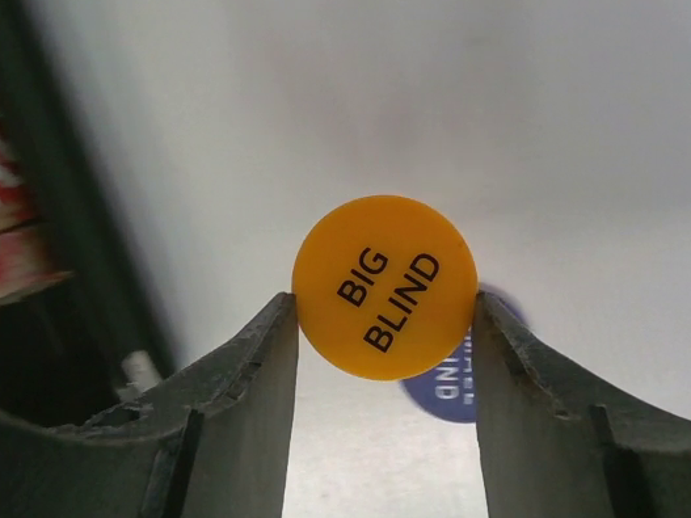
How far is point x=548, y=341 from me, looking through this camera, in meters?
0.19m
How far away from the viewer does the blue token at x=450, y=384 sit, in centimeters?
19cm
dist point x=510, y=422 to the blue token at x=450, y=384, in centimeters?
10cm
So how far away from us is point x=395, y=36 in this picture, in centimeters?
18cm
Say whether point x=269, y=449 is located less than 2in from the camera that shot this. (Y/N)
N
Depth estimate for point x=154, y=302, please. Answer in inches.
8in
